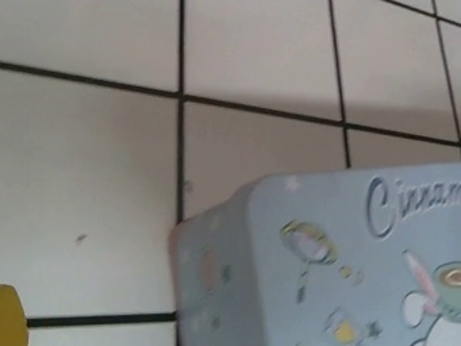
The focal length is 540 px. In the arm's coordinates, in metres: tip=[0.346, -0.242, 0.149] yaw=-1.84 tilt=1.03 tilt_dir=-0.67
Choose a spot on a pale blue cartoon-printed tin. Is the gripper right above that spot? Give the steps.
Pale blue cartoon-printed tin: pixel (365, 303)
Going straight down, the gripper lands at: (81, 341)
Offset right in the image ~ 0.074 m
Offset up in the image ~ 0.011 m
Image right, in the arm's axes = (cos(yaw), sin(yaw)) = (cos(-1.84), sin(-1.84)) = (-0.266, -0.964)
Image up, in the arm's axes = (-sin(yaw), cos(yaw)) = (0.964, -0.266)
Move = offset right * image right + offset up * image up = 0.074 * (-0.266, -0.964) + 0.011 * (0.964, -0.266) = (-0.009, -0.074) m
Target = tip + move = (0.346, -0.242) + (-0.009, -0.074) = (0.337, -0.316) m
Distance to move = sqrt((-0.009)**2 + (-0.074)**2) = 0.075 m
Lined up (within 0.02 m)? 0.075 >= 0.02, so no
